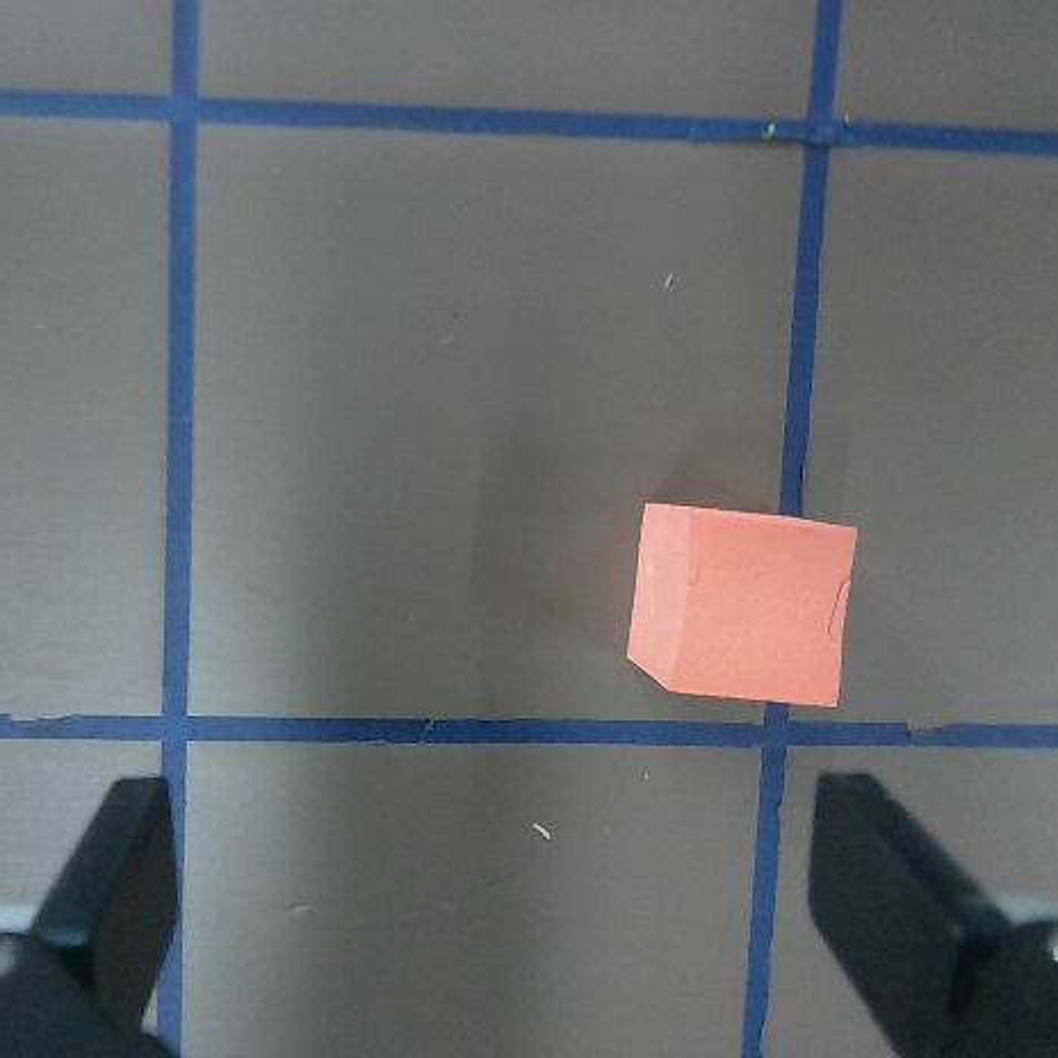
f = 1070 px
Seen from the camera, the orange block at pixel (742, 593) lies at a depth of 39 cm.
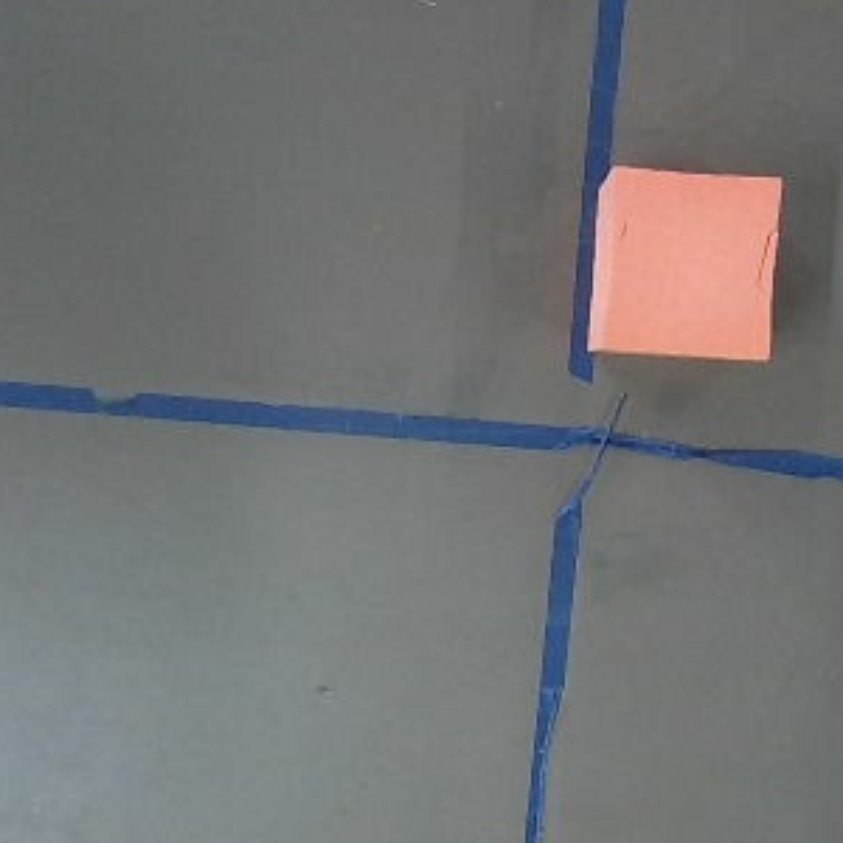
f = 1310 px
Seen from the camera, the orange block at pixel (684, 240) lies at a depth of 44 cm.
